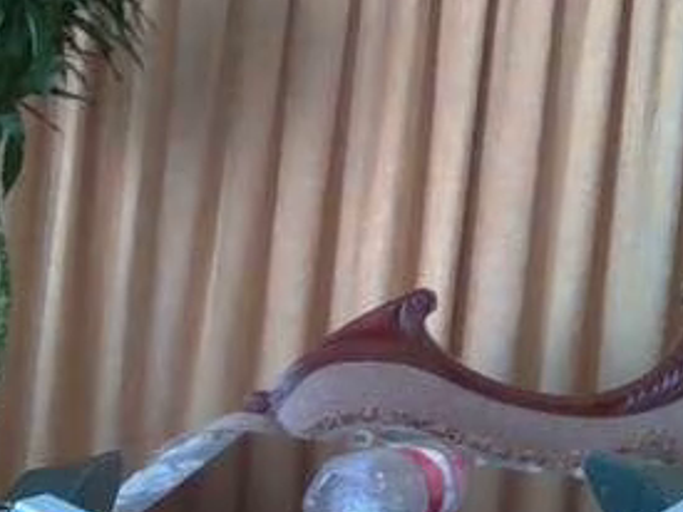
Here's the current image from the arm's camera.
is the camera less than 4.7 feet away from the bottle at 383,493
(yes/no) yes
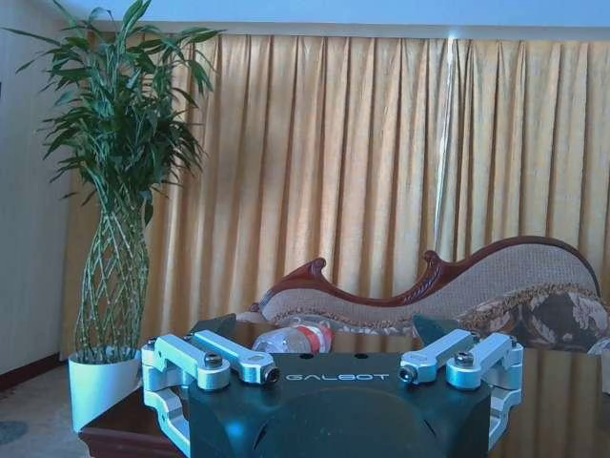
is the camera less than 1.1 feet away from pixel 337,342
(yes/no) no
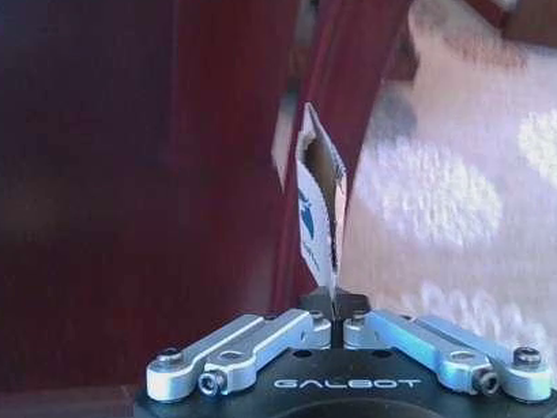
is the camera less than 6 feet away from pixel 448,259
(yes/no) yes
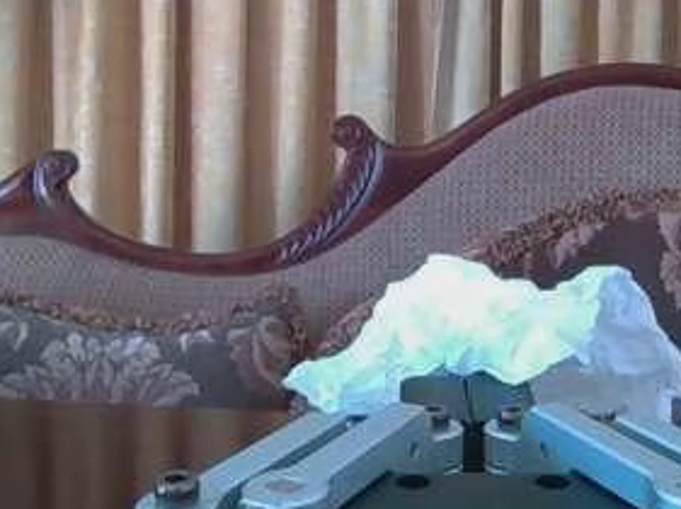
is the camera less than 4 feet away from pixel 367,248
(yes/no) no
